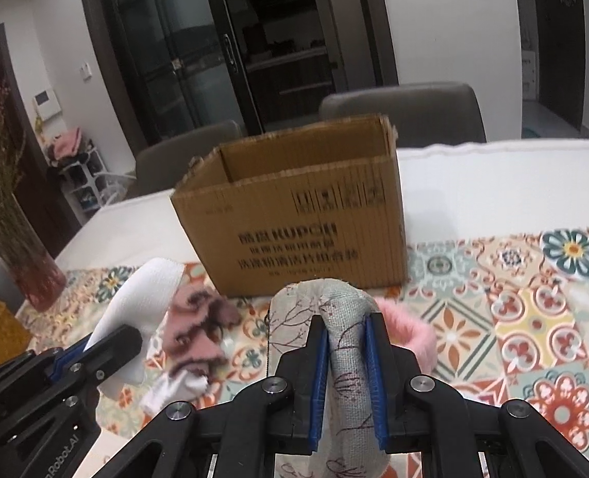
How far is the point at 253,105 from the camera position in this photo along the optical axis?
60.42 inches

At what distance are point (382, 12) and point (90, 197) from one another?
6.428 ft

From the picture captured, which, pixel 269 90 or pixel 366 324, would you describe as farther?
pixel 269 90

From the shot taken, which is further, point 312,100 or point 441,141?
point 312,100

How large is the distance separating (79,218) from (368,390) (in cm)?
237.4

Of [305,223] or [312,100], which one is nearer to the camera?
[305,223]

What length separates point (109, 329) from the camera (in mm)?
152

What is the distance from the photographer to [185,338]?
323 millimetres

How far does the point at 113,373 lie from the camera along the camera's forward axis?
14.7cm

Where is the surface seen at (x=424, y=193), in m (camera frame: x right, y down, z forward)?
(0.200, -0.072, 0.461)

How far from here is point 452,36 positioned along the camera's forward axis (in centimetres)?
101.3

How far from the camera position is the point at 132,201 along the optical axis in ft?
2.76

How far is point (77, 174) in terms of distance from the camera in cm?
168.1

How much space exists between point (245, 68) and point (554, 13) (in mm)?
2910

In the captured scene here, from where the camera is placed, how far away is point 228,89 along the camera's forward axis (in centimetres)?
153.1

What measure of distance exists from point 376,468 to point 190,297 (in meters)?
0.30

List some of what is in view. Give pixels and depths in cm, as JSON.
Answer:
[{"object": "fluffy pink headband", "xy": [405, 333], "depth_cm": 24.1}, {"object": "white sock", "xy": [170, 388], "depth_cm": 27.7}]

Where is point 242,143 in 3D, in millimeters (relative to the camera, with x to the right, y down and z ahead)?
(-73, -129, 415)
